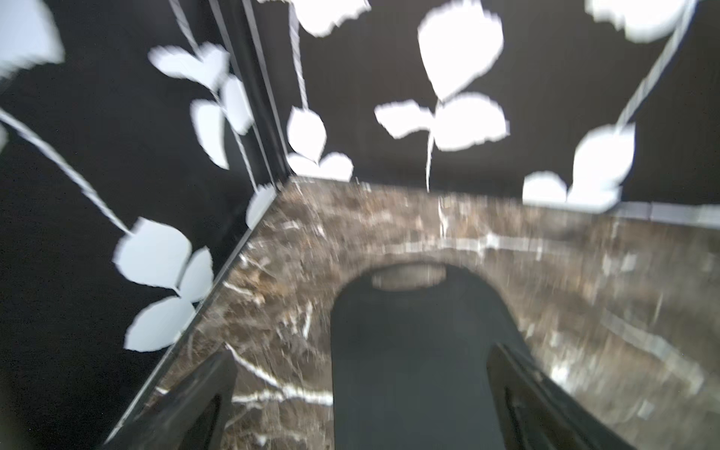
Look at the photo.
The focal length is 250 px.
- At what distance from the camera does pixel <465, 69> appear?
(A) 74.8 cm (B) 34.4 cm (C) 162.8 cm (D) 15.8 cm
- B
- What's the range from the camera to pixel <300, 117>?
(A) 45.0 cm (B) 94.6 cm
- A
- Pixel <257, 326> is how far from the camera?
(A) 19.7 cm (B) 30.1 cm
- B
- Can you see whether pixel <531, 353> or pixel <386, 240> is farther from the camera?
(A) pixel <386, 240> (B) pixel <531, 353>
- A
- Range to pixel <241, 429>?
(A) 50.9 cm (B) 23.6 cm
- B
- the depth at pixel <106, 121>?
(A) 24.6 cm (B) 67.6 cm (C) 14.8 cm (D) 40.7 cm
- A
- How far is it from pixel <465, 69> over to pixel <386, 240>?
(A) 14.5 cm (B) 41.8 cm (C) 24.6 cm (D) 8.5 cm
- C
